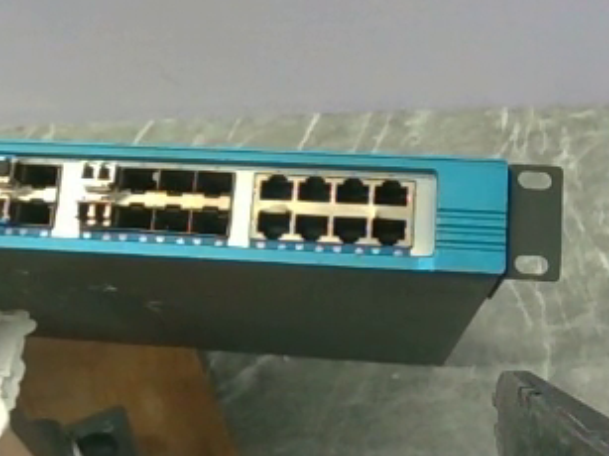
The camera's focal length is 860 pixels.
From where the picture was taken, the blue rack-mount network switch at 8,193 is about 33 cm away.
Of point 244,435 and point 554,244, the one in front from the camera's view is point 554,244.
The range from the camera to point 82,84 is 75 cm.
The image puts point 110,163 at a depth of 33 cm.
From where the picture was taken, point 566,161 is about 71 cm away.
Measured point to point, point 88,391 and the blue rack-mount network switch at 8,193 are 28 cm apart.
